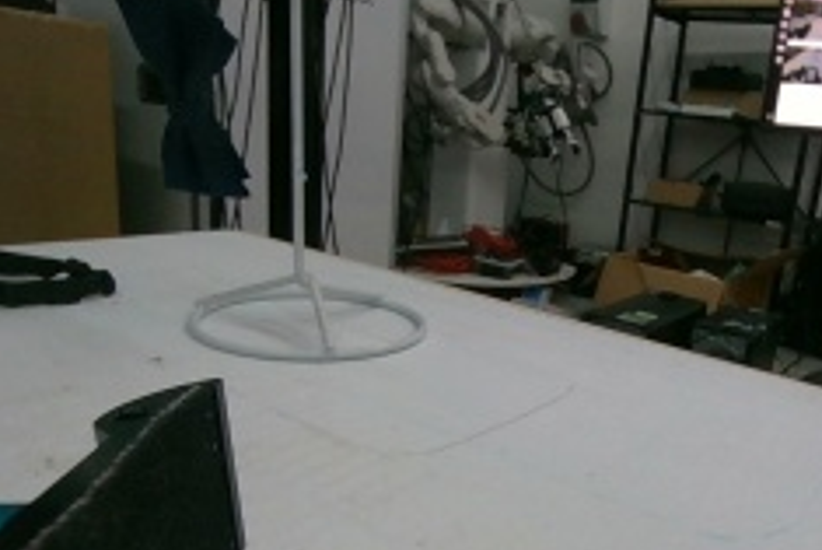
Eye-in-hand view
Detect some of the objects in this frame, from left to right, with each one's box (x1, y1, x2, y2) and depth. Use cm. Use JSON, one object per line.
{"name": "cardboard box", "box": [595, 249, 801, 312], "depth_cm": 275.1}
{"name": "cardboard box", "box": [647, 179, 703, 207], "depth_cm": 309.7}

